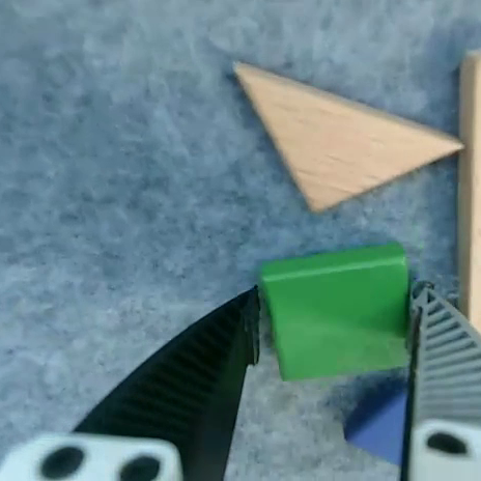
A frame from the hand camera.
[request] If arms enter from the left and right edges of the photo and the nearer arm always does the grasp, should the right arm take the plain wooden triangle?
[reply] yes
[request] If rows were numbered upward starting from the bottom edge, which of the green square or the plain wooden triangle would be in a higher-numbered row?
[reply] the plain wooden triangle
